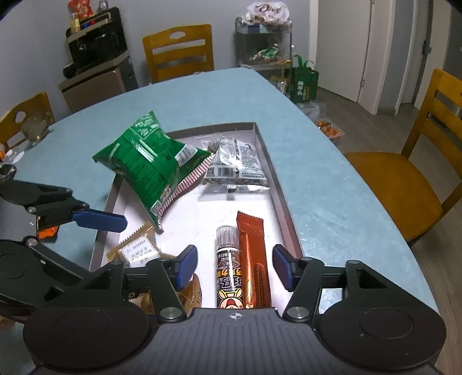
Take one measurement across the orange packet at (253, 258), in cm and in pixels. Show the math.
Real size ≈ 2.3 cm
Edges: (240, 260), (266, 258)
Size in pixels = √((266 - 240)² + (260 - 258)²) = 26 px
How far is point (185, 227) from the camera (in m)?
0.232
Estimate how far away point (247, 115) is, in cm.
38.7
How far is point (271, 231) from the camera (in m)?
0.218
